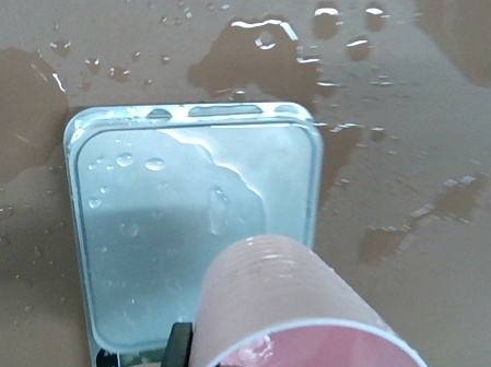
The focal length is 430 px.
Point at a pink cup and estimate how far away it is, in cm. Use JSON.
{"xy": [278, 315], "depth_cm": 11.5}
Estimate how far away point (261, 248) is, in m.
0.171
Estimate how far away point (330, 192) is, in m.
0.307
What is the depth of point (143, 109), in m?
0.235
